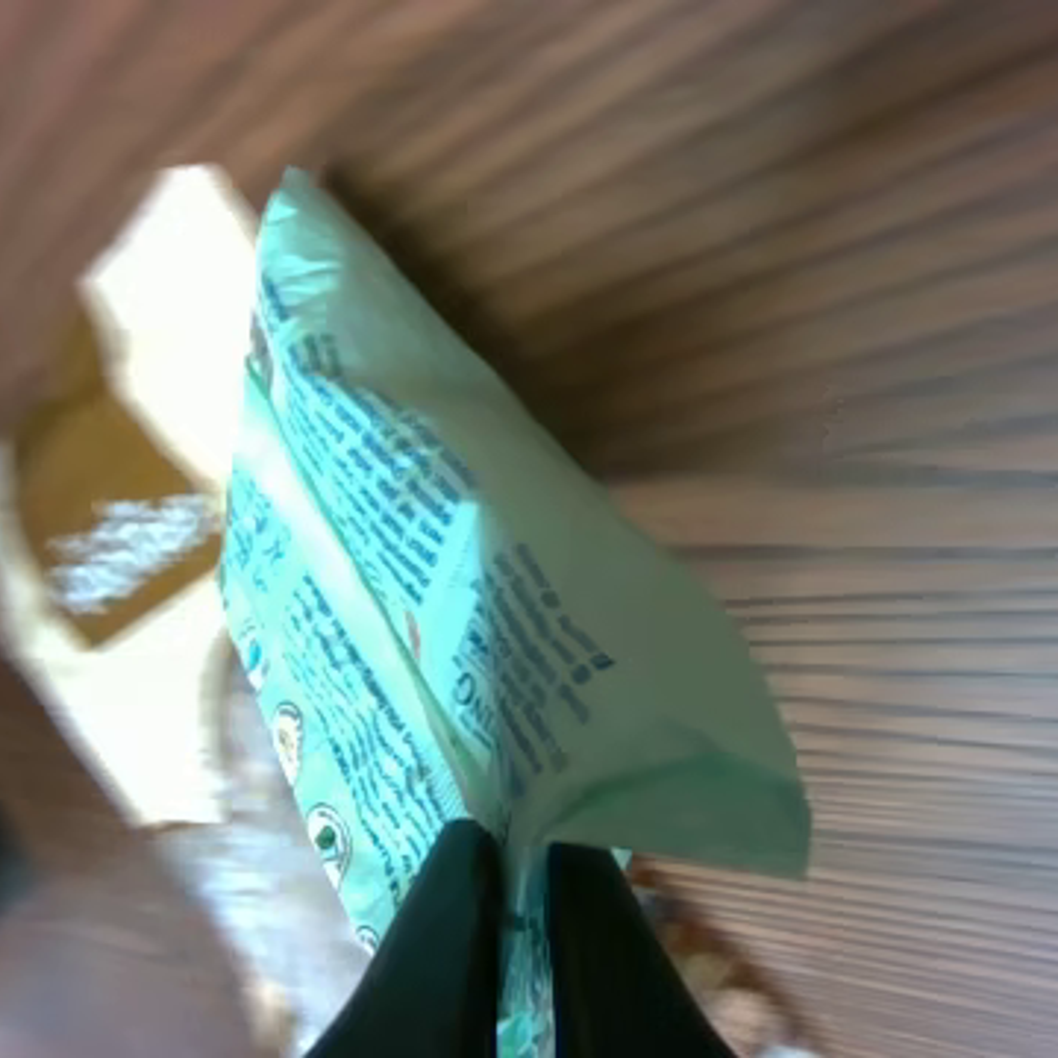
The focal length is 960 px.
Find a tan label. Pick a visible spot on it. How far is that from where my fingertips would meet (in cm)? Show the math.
Where the fingertips would meet: pixel (550, 875), depth ≈ 9.5 cm
Tan label: pixel (113, 509), depth ≈ 19.9 cm
Forward = object depth − fingertip depth = 19.9 − 9.5 = 10.4 cm
Right of the fingertips ≈ -9.2 cm
Down from the fingertips ≈ -3.8 cm
Straight-line distance = √(forward² + right² + down²) = √(10.4² + (-9.2)² + (-3.8)²) = 14.4 cm
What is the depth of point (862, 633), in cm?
15.1
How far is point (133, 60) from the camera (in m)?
0.17
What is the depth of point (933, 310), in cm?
12.4
